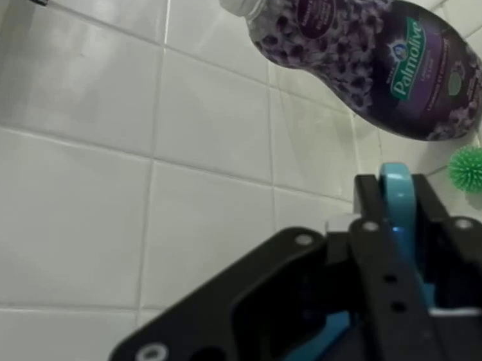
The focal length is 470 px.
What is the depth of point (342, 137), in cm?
52.2
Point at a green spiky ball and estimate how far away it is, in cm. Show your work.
Pixel: (475, 171)
Edges: (469, 193), (481, 148)
Span in pixels = sqrt((481 - 469)^2 + (193 - 148)^2) = 47 px
Actual span ≈ 3.7 cm
Depth = focal length * actual span / span in pixels = 470 * 3.7 / 47 = 37.0 cm
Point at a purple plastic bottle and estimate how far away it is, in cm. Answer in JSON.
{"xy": [384, 52], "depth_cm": 33.9}
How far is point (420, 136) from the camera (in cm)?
38.7
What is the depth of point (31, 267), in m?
0.284
